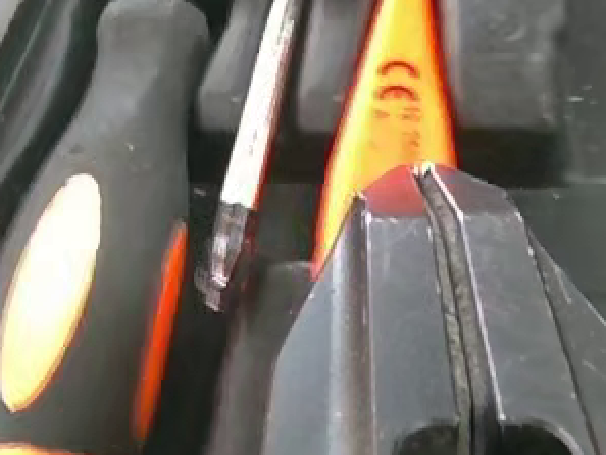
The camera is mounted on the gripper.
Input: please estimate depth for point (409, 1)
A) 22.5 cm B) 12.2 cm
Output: B) 12.2 cm
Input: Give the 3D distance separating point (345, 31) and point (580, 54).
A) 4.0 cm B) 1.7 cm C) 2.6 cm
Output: A) 4.0 cm
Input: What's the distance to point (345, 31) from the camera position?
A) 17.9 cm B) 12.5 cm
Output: B) 12.5 cm
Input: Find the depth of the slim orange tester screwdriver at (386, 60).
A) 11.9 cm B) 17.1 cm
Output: A) 11.9 cm
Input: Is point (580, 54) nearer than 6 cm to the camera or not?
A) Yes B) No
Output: B) No
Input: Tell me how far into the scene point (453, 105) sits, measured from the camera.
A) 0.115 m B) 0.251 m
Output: A) 0.115 m
